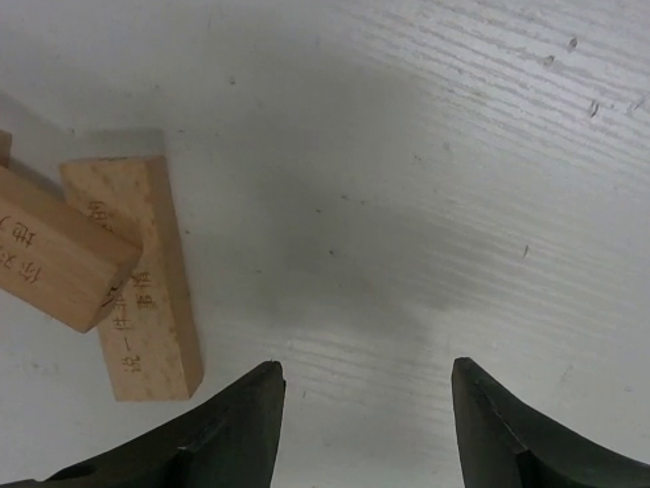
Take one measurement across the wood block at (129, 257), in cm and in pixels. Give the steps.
Actual size ≈ 7.6 cm
Edges: (111, 160), (157, 400)
Size in pixels = √((157 − 111)² + (400 − 160)²) = 244 px
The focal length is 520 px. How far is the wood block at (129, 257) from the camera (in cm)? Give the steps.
Distance = focal length × actual size / size in pixels = 520 × 7.6 / 244 = 16.2 cm
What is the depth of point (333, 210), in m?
0.157
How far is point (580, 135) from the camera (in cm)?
14.8
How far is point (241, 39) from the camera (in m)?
0.139
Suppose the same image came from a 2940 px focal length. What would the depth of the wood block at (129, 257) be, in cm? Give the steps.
Distance = focal length × actual size / size in pixels = 2940 × 7.6 / 244 = 91.6 cm
